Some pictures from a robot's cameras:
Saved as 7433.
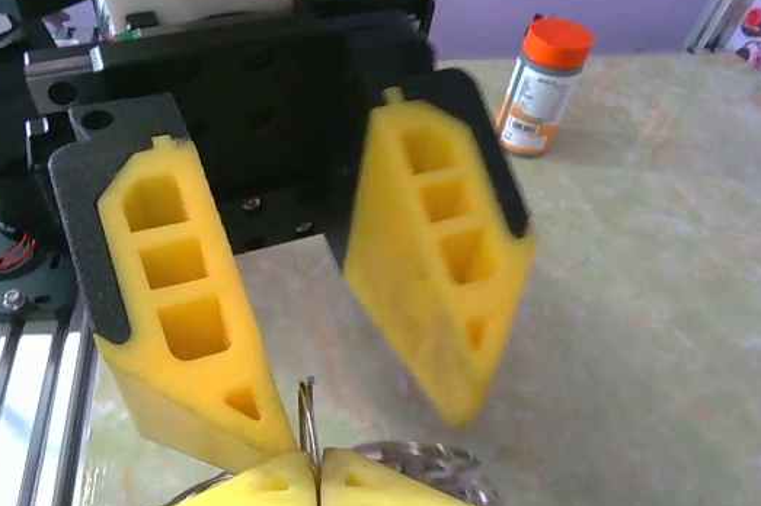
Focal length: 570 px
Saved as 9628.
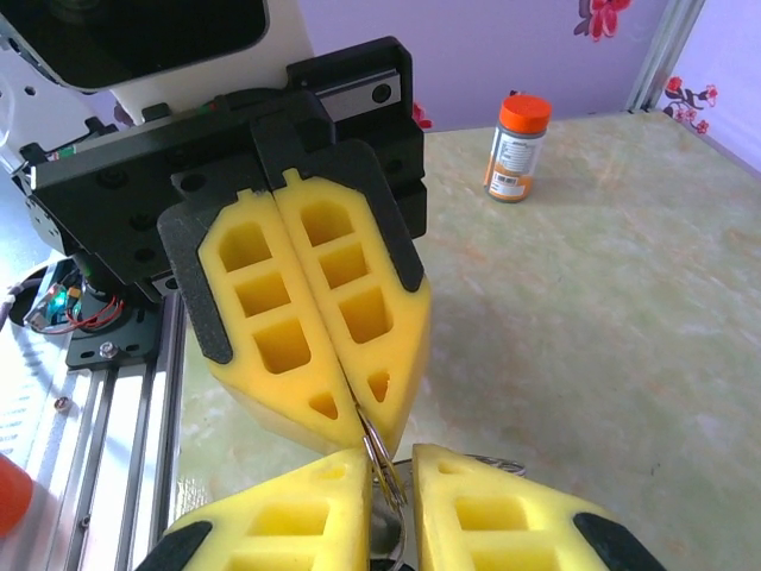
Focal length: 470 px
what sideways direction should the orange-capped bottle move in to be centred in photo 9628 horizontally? Right.
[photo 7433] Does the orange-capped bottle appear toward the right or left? Right.
